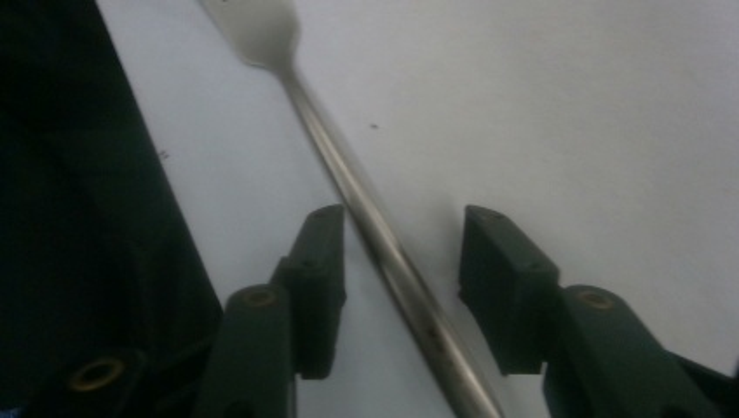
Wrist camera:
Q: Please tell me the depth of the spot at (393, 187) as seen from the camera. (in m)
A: 0.119
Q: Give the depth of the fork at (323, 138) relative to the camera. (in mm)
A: 121
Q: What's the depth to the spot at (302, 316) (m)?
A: 0.070
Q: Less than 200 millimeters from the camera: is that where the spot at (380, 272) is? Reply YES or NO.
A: YES
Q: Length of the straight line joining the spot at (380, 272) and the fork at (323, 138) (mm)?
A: 46
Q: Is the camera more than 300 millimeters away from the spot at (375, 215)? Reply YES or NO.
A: NO
